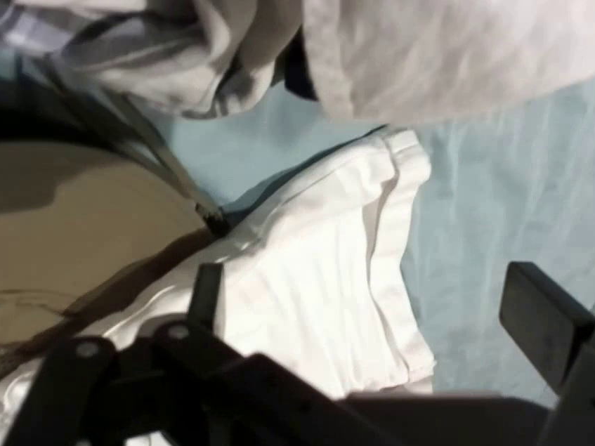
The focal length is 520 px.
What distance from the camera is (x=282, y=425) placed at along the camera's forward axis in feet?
0.265

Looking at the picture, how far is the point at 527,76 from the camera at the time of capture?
5.70 inches

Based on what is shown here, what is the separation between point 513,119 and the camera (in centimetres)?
46.3

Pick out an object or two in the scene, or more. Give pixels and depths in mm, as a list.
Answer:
- white short (315, 287): 373 mm

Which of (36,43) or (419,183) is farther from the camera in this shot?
(419,183)

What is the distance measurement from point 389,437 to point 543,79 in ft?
0.370

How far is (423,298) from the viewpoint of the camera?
52.5 centimetres

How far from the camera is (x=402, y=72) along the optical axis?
0.152 m

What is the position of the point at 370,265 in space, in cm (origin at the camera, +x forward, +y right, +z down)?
(41.1, 5.7, 3.4)

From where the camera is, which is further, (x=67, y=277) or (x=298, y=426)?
(x=67, y=277)

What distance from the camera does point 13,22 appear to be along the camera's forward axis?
0.163m

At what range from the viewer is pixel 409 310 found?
44.9 centimetres

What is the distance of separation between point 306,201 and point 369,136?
6.8cm

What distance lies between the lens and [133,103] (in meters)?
0.238

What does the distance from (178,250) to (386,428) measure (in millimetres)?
215

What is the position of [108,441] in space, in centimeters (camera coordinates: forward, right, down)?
(10.7, -4.0, 4.7)

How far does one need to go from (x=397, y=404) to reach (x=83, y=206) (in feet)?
0.605

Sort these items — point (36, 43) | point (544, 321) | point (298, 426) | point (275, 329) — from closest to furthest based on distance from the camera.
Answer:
point (298, 426) < point (544, 321) < point (36, 43) < point (275, 329)
